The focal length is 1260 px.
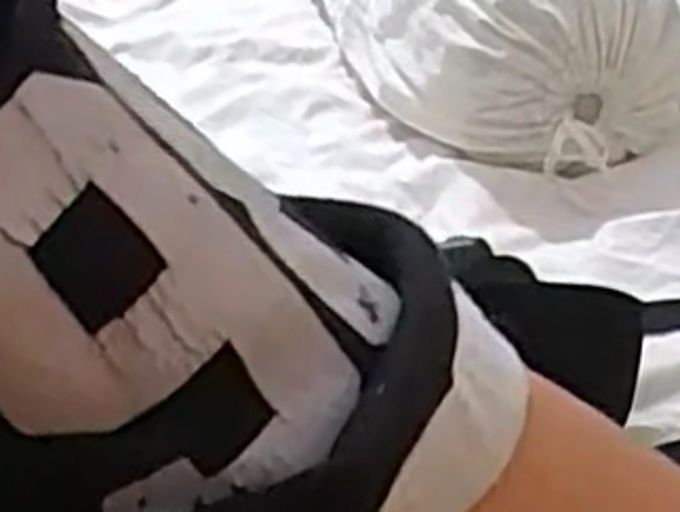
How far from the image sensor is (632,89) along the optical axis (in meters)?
0.894

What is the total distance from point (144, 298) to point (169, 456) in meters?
0.020

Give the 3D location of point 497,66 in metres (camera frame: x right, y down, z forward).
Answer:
(0.113, -0.136, 0.893)

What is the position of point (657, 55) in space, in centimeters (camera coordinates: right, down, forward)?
(24.1, -15.2, 93.7)

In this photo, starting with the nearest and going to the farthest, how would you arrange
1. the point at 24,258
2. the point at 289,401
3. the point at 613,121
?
the point at 24,258 → the point at 289,401 → the point at 613,121

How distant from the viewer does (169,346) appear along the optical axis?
0.149 meters

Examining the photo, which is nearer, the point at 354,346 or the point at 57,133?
the point at 57,133

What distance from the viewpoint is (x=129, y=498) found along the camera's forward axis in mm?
154

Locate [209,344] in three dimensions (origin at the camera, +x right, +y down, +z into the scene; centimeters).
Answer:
(-1.5, 1.0, 15.2)

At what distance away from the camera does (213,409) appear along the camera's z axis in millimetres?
155

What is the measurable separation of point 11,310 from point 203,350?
2.4 centimetres

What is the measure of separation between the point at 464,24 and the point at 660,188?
18.5cm

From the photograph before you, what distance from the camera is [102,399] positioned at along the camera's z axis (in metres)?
0.147

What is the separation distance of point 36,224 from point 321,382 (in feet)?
0.141

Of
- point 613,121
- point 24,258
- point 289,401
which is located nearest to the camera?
point 24,258

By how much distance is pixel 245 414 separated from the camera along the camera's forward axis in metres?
0.158

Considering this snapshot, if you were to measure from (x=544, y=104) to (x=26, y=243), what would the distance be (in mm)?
782

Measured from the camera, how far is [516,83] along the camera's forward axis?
893 millimetres

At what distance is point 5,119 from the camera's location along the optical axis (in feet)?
0.447

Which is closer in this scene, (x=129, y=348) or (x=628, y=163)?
(x=129, y=348)

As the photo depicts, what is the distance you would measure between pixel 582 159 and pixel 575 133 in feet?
0.061

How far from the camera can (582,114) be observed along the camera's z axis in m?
0.886

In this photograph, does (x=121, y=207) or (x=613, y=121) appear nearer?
(x=121, y=207)
